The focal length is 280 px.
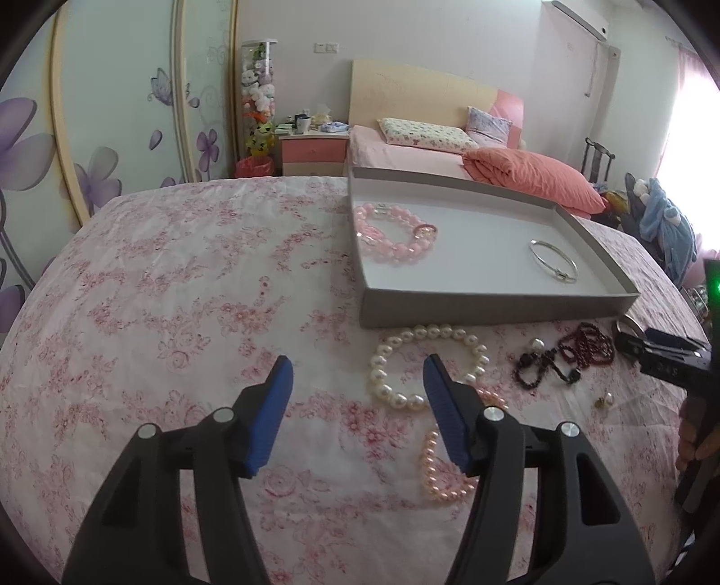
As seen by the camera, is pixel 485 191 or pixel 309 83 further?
pixel 309 83

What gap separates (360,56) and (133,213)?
6.801 ft

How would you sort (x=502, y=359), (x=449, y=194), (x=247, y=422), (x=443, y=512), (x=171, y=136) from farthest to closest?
1. (x=171, y=136)
2. (x=449, y=194)
3. (x=502, y=359)
4. (x=443, y=512)
5. (x=247, y=422)

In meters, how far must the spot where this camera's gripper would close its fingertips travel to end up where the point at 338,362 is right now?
0.035

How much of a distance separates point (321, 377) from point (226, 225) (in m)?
0.197

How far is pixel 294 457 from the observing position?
0.119m

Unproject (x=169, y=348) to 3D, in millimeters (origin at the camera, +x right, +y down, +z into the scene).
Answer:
(-128, 37, 152)

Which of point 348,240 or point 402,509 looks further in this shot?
point 348,240

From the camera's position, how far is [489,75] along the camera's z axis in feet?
5.180

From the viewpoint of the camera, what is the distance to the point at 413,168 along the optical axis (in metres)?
1.294

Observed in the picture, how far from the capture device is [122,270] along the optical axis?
19.8cm

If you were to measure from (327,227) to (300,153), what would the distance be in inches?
68.19

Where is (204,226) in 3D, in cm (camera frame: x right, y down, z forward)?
(-16.5, -7.2, 25.7)

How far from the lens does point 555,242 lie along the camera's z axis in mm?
308

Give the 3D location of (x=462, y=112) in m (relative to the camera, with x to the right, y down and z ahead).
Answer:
(0.835, -1.464, 1.775)

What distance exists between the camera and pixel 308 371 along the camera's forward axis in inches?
6.15

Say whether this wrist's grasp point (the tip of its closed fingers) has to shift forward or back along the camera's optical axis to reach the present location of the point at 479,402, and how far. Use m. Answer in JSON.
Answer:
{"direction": "back", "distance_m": 0.049}

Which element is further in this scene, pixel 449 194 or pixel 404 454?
pixel 449 194

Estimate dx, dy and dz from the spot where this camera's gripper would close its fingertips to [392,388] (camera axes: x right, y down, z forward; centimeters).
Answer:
(1.9, 2.0, 2.3)

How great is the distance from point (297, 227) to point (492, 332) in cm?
20.0

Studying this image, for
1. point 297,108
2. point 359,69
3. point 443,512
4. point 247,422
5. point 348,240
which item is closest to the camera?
point 247,422

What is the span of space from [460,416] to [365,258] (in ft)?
0.563

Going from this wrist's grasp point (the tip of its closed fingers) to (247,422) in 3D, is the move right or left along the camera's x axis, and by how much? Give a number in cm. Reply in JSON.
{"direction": "left", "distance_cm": 3.3}

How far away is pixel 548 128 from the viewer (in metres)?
1.889

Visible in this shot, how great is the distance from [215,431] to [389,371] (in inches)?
4.51

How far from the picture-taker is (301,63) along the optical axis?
1.482m

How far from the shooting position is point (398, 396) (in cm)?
14.2
